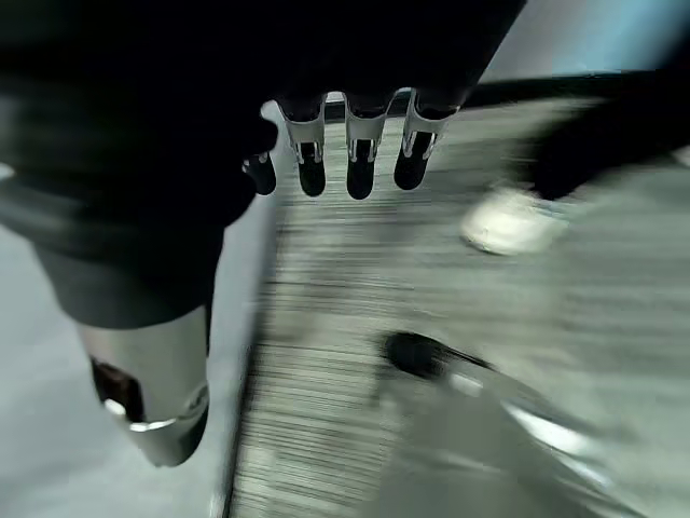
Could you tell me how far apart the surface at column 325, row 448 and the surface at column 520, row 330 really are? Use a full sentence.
Going straight from the surface at column 325, row 448 to the surface at column 520, row 330 covers 0.412 metres.

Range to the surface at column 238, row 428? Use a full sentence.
The surface at column 238, row 428 appears at a camera distance of 0.650 metres.

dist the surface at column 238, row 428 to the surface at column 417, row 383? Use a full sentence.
The segment joining the surface at column 238, row 428 and the surface at column 417, row 383 has a length of 0.348 metres.

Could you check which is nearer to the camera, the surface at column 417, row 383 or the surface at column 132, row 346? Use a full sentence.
Between the surface at column 417, row 383 and the surface at column 132, row 346, the one that comes first in depth is the surface at column 132, row 346.

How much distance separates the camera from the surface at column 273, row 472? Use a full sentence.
From where the picture was taken, the surface at column 273, row 472 is about 0.642 metres away.

